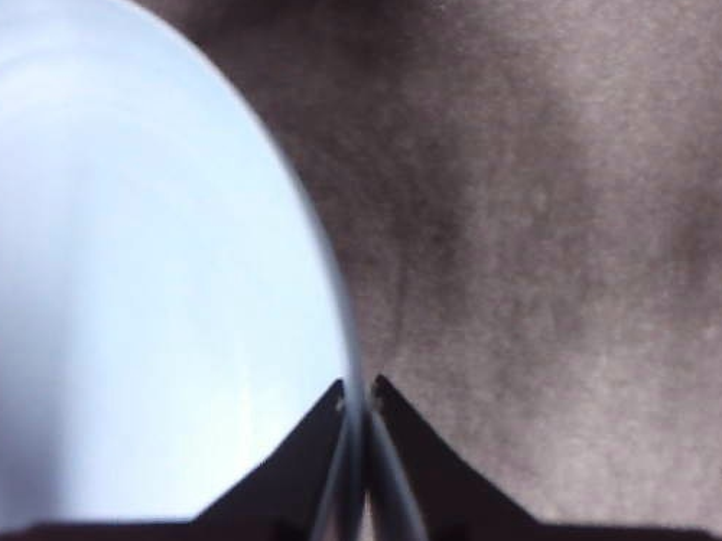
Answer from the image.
Query: In this photo, does the spot at pixel (119,471) lie less than 0.086 m from the point the shot was taken from? Reply YES or NO.
Result: NO
Query: is the spot at pixel (120,494) more distant from the lens than the spot at pixel (301,436)
Reply YES or NO.
Result: YES
Query: How far is the spot at pixel (519,390) from where the picture was taken in m? Tell me briefly.
Result: 0.183 m or so.
Query: How much distance separates the camera from the spot at pixel (51,297) in m? Tell me briefly.
Result: Close to 0.194 m.
Query: What's the z-distance of the spot at pixel (231,430) from the camera in m? Tell me briefly.
Result: 0.163 m.
Query: How far from the camera would you say the spot at pixel (303,140) is in m? Answer in a sentence.
Result: The depth is 0.220 m.
